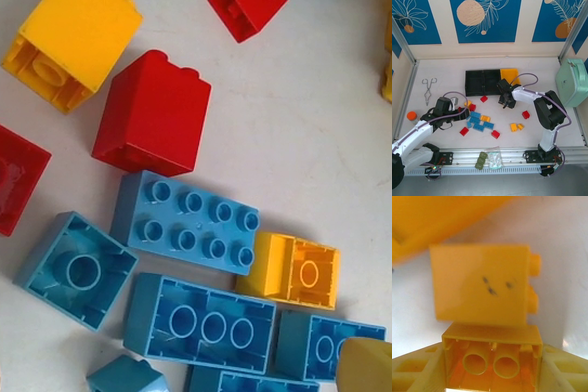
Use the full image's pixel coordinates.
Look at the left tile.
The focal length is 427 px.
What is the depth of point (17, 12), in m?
0.17
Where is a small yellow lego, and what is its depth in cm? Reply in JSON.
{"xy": [297, 270], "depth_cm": 20.9}
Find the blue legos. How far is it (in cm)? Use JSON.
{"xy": [202, 323], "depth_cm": 17.5}
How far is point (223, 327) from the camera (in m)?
0.18
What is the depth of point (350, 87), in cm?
27.5
